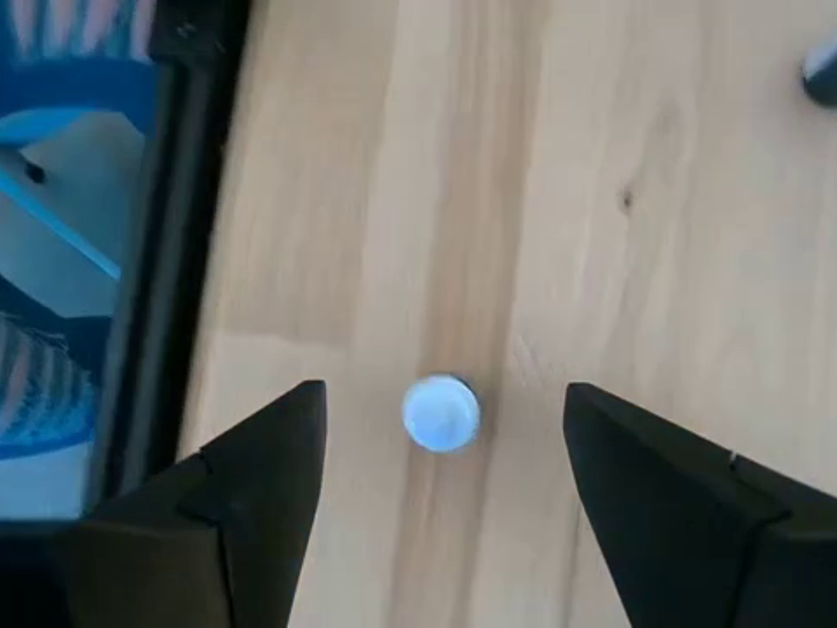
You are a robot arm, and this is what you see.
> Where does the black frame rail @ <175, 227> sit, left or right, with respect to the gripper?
Left
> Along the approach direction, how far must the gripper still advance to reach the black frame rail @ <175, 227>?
Approx. 8.1 cm
